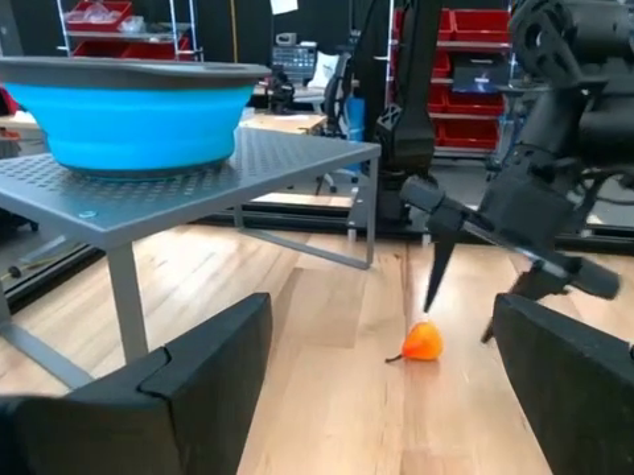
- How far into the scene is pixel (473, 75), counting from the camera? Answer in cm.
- About 378.2 cm.
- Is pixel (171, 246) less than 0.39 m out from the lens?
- No.
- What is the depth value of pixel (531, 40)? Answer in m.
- About 0.316 m.
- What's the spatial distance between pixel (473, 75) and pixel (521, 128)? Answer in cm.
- About 391.0 cm.
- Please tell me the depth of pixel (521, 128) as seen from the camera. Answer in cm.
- About 34.1 cm.
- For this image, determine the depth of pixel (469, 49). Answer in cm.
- About 376.3 cm.
